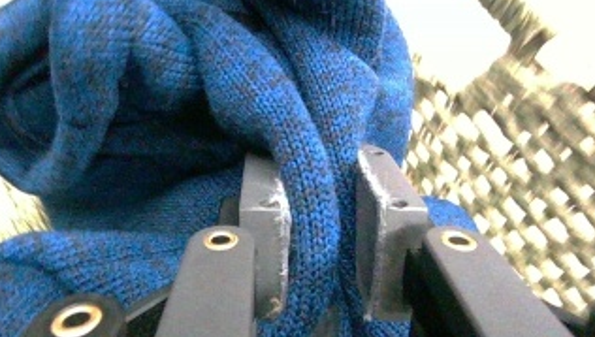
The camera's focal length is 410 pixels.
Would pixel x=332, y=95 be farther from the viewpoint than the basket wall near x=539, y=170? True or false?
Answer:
false
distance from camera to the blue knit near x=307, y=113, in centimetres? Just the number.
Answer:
9
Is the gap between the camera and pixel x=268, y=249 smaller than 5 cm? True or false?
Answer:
false
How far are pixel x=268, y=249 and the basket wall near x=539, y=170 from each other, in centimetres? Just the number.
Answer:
12
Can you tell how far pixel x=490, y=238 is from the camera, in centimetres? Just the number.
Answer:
19
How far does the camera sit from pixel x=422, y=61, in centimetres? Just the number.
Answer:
17
